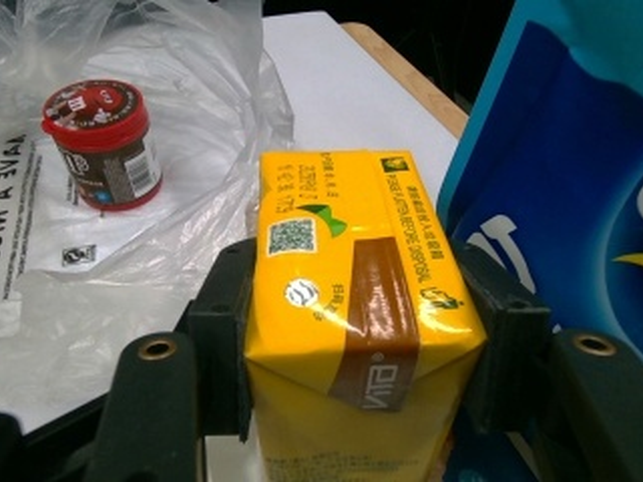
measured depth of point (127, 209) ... 33.1 centimetres
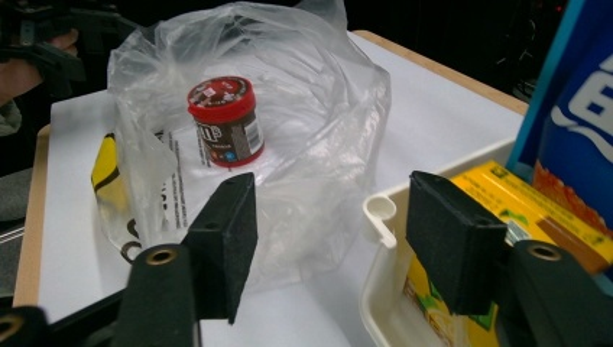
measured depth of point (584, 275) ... 5.8 centimetres
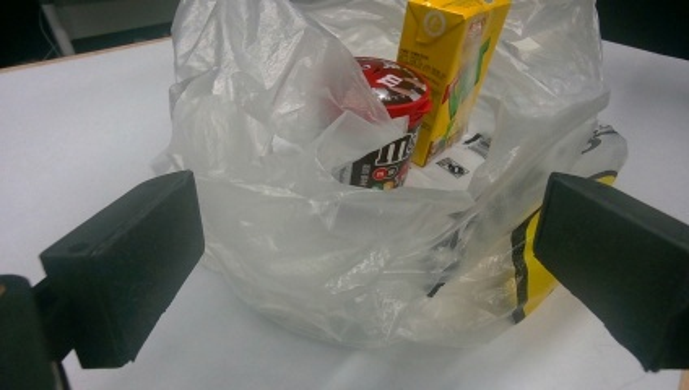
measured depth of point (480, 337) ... 14.9 centimetres
